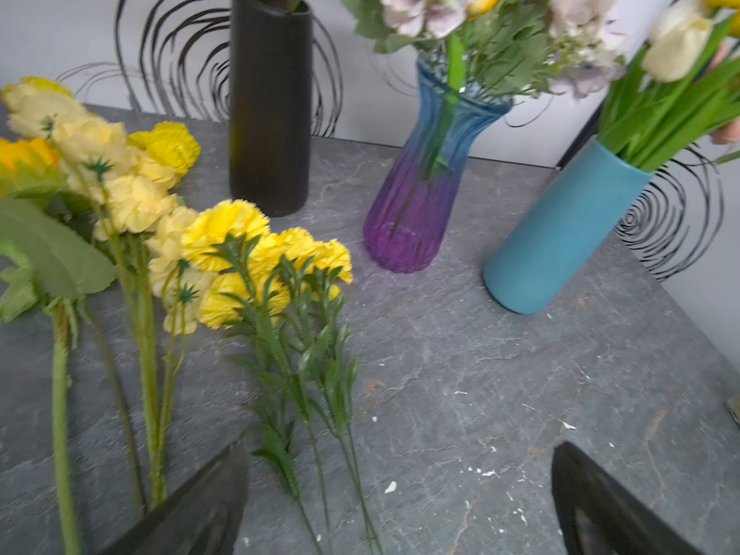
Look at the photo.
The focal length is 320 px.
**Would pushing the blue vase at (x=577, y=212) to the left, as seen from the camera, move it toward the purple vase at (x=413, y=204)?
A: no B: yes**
B

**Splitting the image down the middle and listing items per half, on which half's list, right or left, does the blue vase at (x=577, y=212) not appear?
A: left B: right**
A

